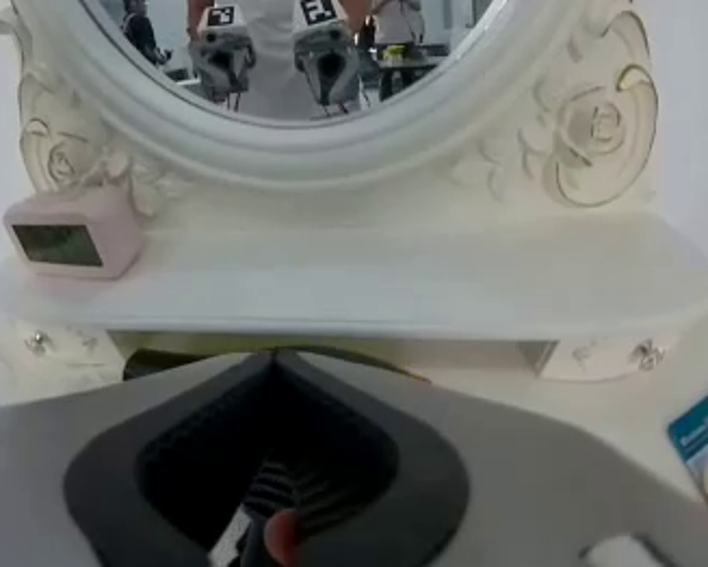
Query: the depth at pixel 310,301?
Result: 25.1 cm
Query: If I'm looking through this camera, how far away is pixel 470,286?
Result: 26.9 cm
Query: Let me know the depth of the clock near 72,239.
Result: 21.7 cm
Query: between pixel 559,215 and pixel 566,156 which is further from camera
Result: pixel 559,215
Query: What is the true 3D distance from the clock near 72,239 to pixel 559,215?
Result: 45.8 cm
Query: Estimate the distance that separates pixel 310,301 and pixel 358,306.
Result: 3.6 cm
